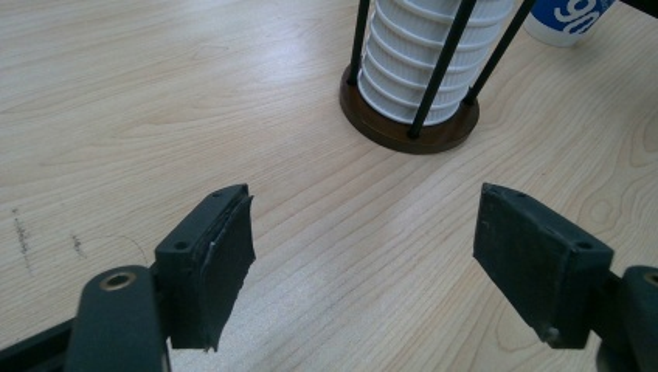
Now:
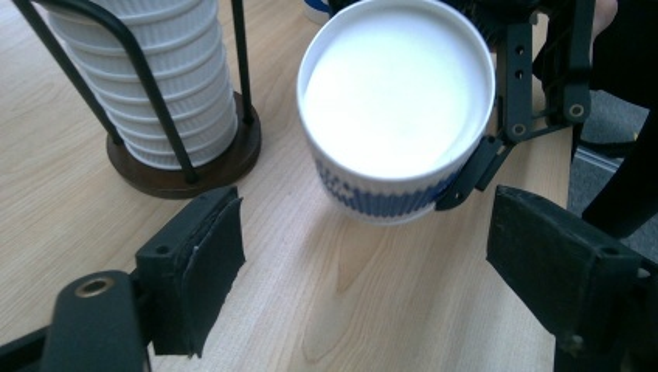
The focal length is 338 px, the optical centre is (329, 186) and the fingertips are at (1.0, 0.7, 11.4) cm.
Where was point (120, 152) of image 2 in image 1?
[350, 92]
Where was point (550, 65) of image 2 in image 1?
out of view
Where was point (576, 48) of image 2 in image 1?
out of view
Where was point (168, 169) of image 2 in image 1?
[394, 120]
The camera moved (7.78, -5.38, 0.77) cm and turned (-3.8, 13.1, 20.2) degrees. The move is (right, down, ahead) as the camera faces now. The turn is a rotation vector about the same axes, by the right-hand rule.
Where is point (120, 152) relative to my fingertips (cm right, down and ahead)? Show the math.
Match in image 1: (350, 92)
Lens distortion: small
Corrected for the turn = (350, 92) rotated by (3.8, -13.1, -20.2) degrees = (234, 78)
Shift in x = 234 - 120 = 114 px
Pixels from centre = 234 - 329 = -95 px
Depth = (focal length * move right - pixels from centre * move ahead) / shift = (338 * 7.78 - (-95) * 0.77) / 114 = (2629.64 - (-73.15)) / 114 = 2702.79 / 114 = 23.7 cm
Right of the camera = (x - centre x) * depth / focal length = (120 - 329) * 23.7 / 338 = -14.7 cm
Down from the camera = (y - centre y) * depth / focal length = (152 - 186) * 23.7 / 338 = -2.4 cm
Offset = (right, down, depth) - fingertips = (-14.7, -2.4, 23.7) - (1.0, 0.7, 11.4) = (-15.7, -3.1, 12.3) cm
Between the fingers? no
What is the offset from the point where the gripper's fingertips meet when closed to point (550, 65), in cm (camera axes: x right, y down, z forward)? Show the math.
Match in image 1: out of view, so can't triangulate
Depth by eye ≈ 15.0 cm
Right of the camera = (x - centre x) * depth / focal length = (550 - 329) * 15.0 / 338 = 9.8 cm
Down from the camera = (y - centre y) * depth / focal length = (65 - 186) * 15.0 / 338 = -5.4 cm
Offset = (right, down, depth) - fingertips = (9.8, -5.4, 15.0) - (1.0, 0.7, 11.4) = (8.8, -6.1, 3.6) cm
Between the fingers? no
